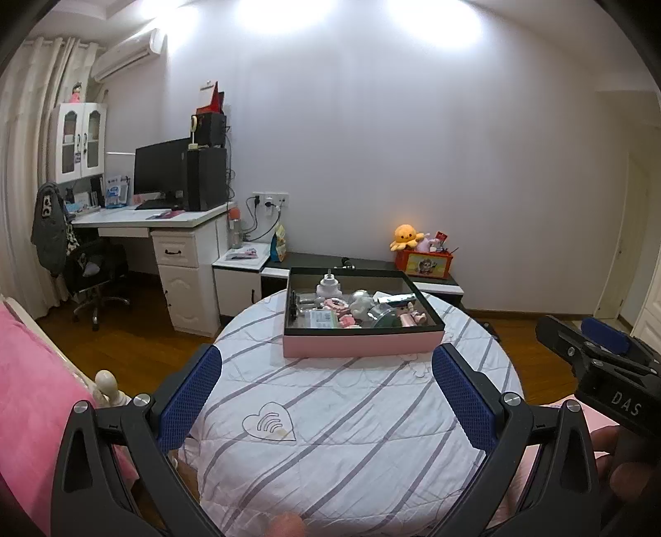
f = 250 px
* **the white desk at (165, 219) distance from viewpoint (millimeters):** 1157
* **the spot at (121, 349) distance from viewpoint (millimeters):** 1157
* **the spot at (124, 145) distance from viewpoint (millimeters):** 1461
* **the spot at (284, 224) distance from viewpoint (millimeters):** 1647
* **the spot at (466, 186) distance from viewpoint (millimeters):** 1439
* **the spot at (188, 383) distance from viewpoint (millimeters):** 76
